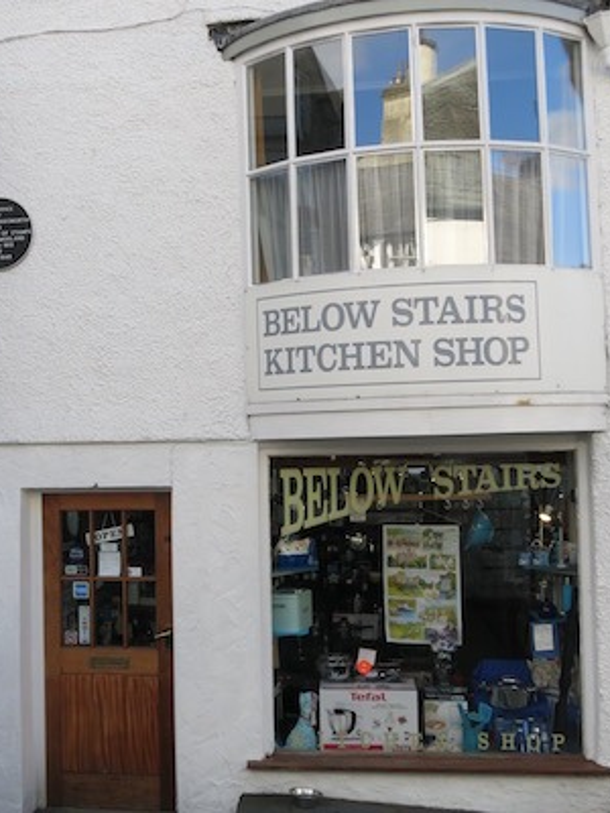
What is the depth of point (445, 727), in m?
5.918
